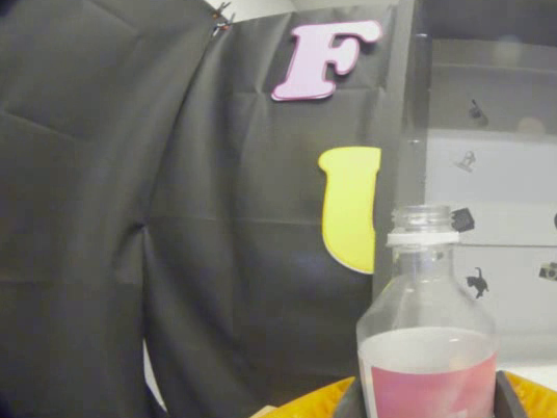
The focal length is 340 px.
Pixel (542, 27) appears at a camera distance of 379 millimetres.
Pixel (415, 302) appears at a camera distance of 109 millimetres.
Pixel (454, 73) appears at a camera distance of 524 millimetres.
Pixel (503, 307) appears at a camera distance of 410 millimetres.
